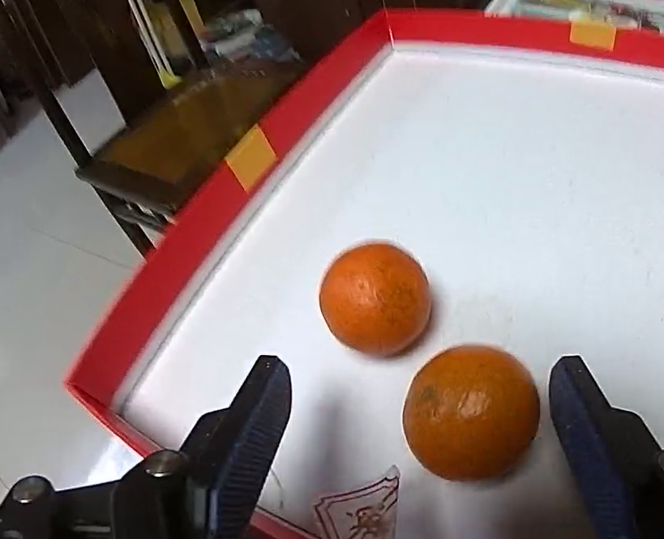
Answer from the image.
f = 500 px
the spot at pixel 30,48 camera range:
290 cm
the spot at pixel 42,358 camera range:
137 cm
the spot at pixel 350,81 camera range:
26 cm
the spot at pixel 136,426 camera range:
17 cm
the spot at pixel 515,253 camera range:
17 cm
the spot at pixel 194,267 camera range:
20 cm
